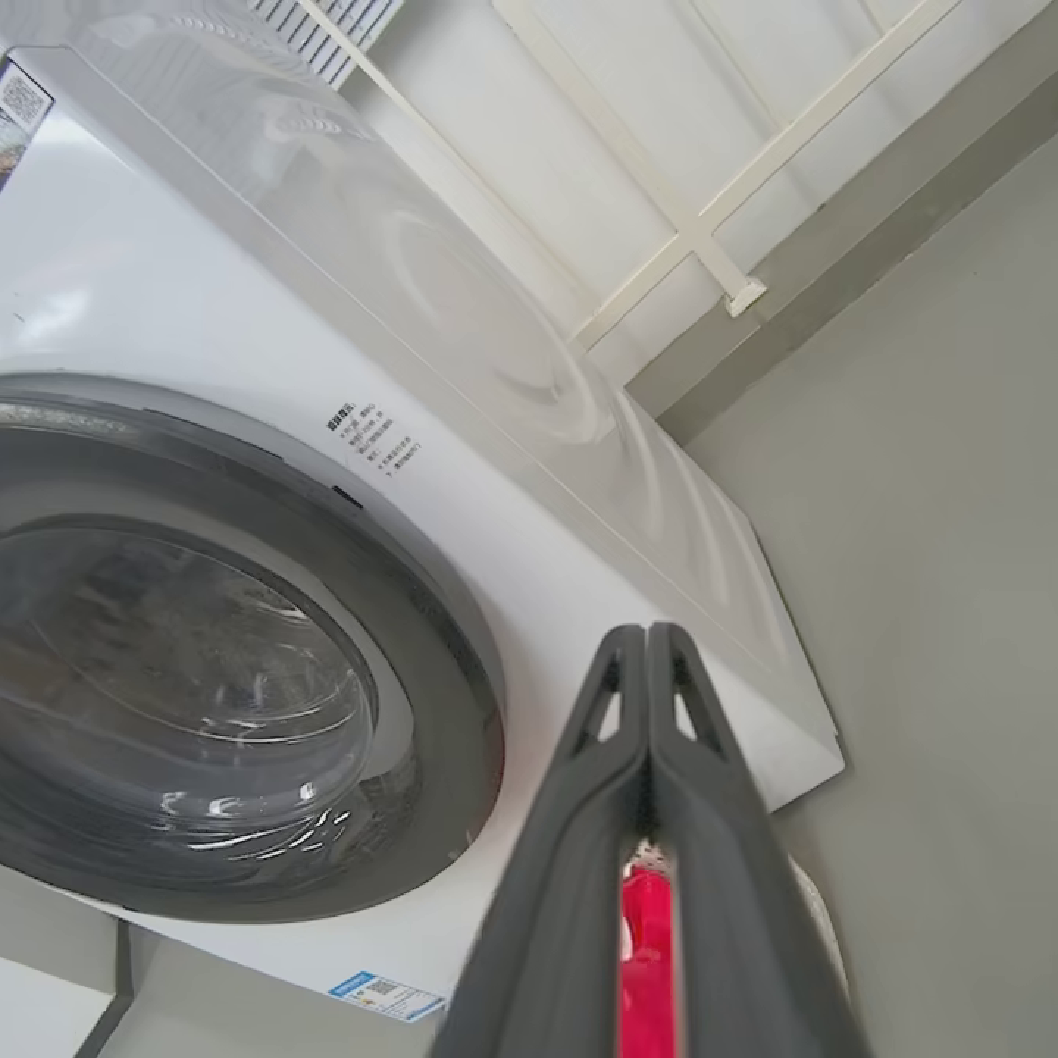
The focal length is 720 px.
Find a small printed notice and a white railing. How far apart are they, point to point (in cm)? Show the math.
Small printed notice: at (365, 423), depth ≈ 41.0 cm
White railing: at (698, 222), depth ≈ 109.0 cm
Gap in the image plane ≈ 48.9 cm
Depth gap = 109.0 - 41.0 = 68.0 cm
Straight-line distance = sqrt(gap in the image plane^2 + depth gap^2) = sqrt(48.9^2 + 68.0^2) = 83.8 cm
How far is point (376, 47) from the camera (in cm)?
105.2
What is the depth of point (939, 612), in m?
0.642
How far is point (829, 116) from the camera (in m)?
1.014
